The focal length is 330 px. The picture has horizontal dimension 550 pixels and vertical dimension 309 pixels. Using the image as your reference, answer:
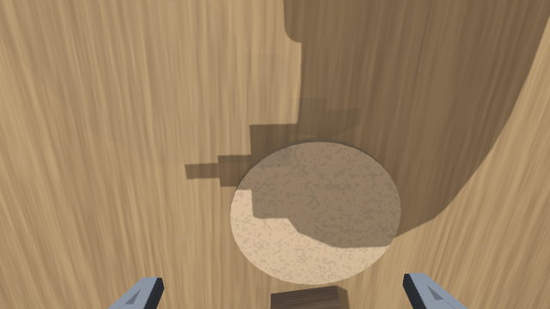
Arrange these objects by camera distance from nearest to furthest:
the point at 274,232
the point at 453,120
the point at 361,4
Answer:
1. the point at 361,4
2. the point at 453,120
3. the point at 274,232

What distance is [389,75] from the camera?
150 millimetres

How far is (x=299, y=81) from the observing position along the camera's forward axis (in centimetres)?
15.1

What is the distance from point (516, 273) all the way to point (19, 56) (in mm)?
286

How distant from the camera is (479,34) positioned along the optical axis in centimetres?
14.3

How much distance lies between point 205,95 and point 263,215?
69 mm

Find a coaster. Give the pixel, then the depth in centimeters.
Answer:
[314, 212], 17.4 centimeters

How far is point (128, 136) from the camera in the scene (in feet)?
0.530

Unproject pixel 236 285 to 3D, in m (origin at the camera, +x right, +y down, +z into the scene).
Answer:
(-0.023, 0.080, 0.201)

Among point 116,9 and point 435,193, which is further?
point 435,193

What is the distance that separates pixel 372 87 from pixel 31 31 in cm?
15.2

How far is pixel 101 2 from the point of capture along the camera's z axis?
0.452 ft

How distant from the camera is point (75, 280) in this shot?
0.653 feet

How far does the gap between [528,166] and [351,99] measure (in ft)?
0.329

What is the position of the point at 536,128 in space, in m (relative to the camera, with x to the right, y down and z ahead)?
(0.127, -0.013, 0.160)

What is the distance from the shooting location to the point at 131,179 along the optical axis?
171 mm

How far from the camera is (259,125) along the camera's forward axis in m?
0.159

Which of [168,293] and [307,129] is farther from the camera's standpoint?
[168,293]
